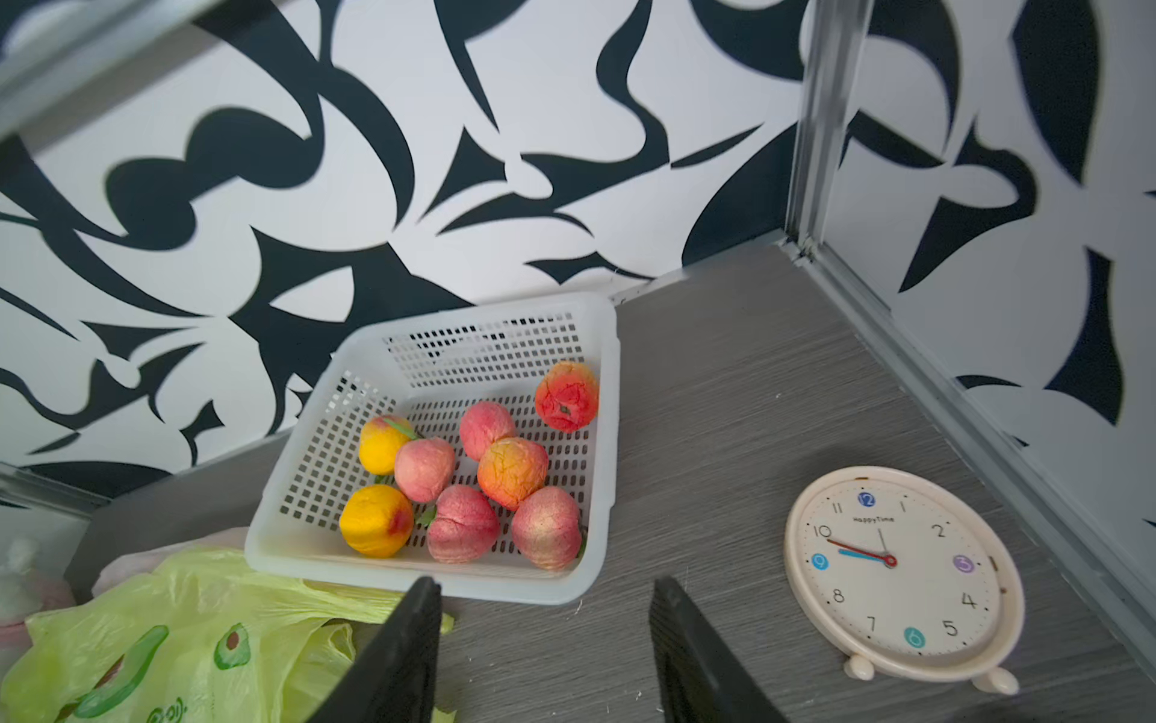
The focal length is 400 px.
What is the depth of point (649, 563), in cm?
34.5
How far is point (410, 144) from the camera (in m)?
0.389
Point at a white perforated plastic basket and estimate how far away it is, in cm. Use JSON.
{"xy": [500, 588], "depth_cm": 27.5}
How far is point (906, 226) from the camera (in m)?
0.391
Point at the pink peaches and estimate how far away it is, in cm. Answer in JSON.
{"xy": [543, 526], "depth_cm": 33.1}
